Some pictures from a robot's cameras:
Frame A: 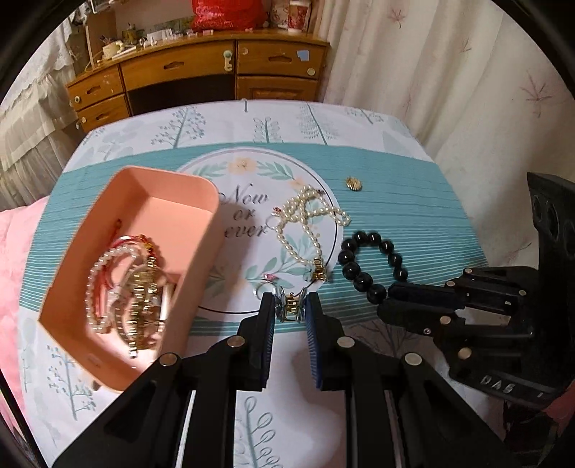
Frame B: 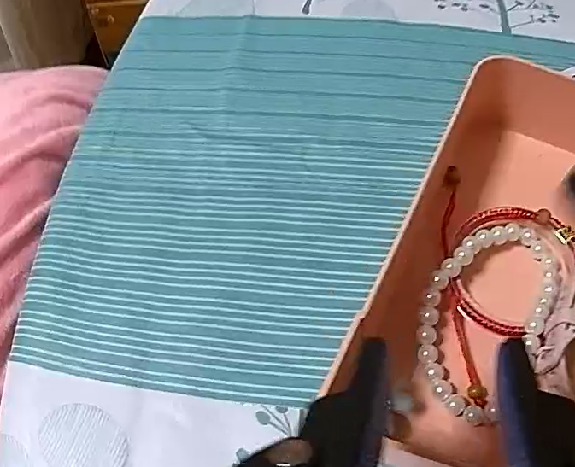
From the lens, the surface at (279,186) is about 24 cm away.
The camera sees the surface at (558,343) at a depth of 17 cm.
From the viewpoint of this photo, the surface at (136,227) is 24 cm away.
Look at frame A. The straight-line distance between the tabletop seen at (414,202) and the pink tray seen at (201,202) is 25 cm.
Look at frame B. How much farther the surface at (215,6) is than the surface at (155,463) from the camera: 14 cm.
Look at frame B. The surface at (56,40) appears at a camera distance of 114 cm.
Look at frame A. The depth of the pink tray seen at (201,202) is 19 cm.
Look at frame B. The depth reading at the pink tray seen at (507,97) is 23 cm.
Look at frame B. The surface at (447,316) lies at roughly 20 cm from the camera.
